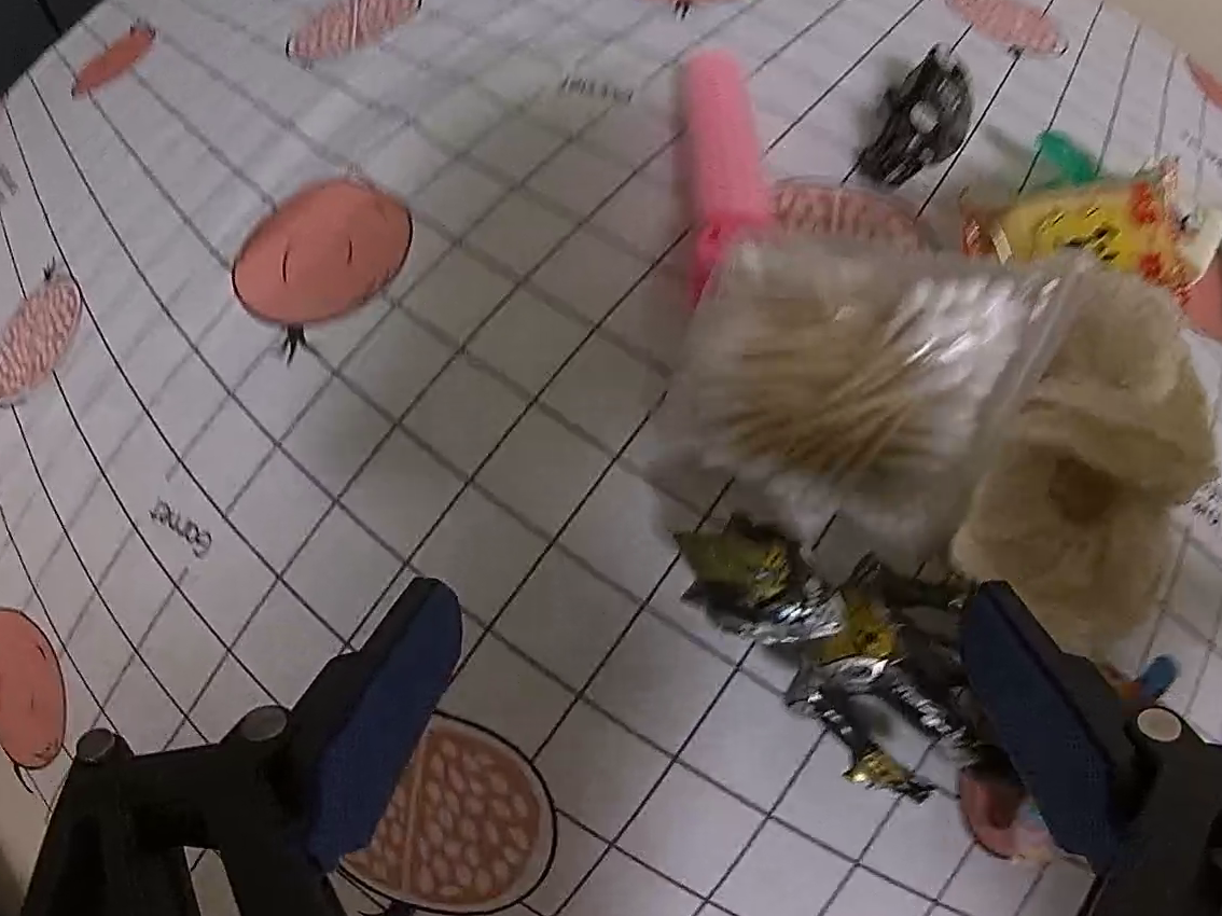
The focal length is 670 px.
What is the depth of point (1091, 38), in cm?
29.6
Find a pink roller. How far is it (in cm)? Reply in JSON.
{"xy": [728, 182], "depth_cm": 20.7}
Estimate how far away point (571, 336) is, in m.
0.191
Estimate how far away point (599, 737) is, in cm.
14.9
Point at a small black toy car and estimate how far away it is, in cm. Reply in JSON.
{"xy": [926, 110], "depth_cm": 22.8}
